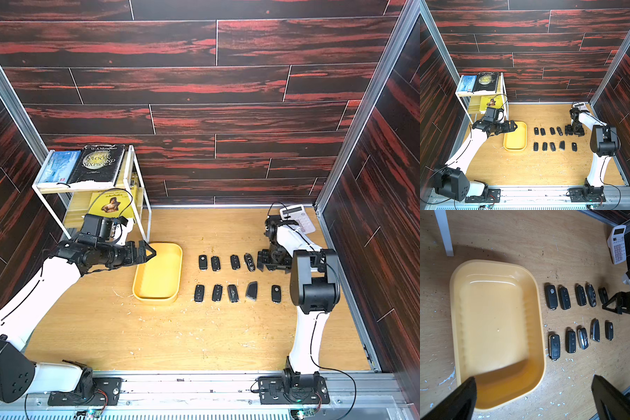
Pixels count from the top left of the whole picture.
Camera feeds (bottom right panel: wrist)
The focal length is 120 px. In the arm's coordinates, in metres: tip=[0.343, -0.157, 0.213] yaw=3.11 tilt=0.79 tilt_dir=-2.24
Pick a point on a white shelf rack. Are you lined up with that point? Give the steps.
White shelf rack: pixel (443, 229)
Where the gripper would land, going straight down: (486, 350)
Offset right in the image ≈ -0.084 m
Offset up in the image ≈ 0.178 m
Image right, in the arm's axes = (cos(yaw), sin(yaw)) = (cos(3.11), sin(3.11)) = (-1.000, 0.032)
Image up, in the arm's axes = (-sin(yaw), cos(yaw)) = (-0.032, -1.000)
Move = offset right · image right + offset up · image up = -0.084 · (-1.000, 0.032) + 0.178 · (-0.032, -1.000) = (0.078, -0.181) m
Goal = tip + move = (0.343, -0.157) + (0.078, -0.181) = (0.421, -0.338) m
Distance to move = √(0.078² + (-0.181)²) = 0.197 m
Lined up (within 0.02 m)? 0.197 ≥ 0.02, so no
